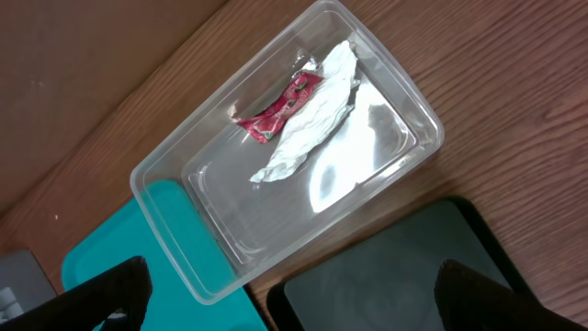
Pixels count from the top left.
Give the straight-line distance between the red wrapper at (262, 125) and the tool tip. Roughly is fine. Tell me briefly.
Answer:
The red wrapper sits 31 centimetres from the gripper's fingertips.
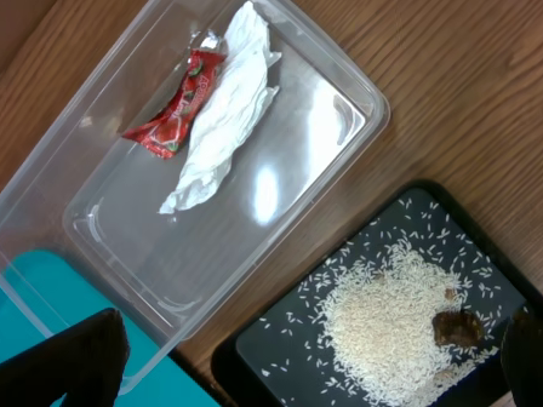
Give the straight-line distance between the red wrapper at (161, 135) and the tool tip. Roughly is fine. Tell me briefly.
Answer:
The red wrapper sits 32 centimetres from the gripper's fingertips.
